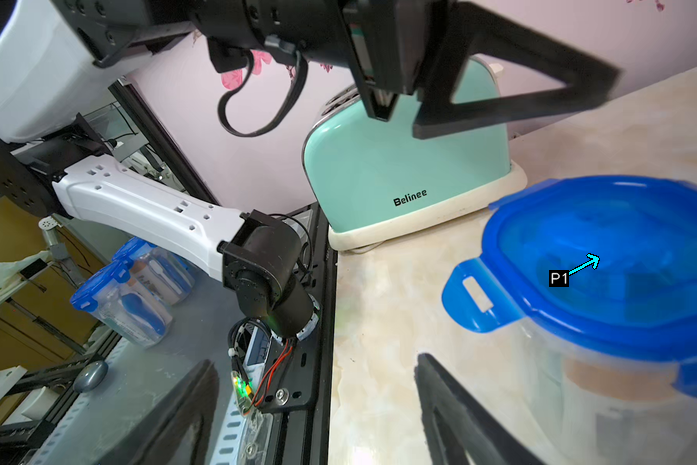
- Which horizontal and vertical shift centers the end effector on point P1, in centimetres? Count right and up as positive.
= 11.6, 2.8
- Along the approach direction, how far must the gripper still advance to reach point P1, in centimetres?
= 2.9
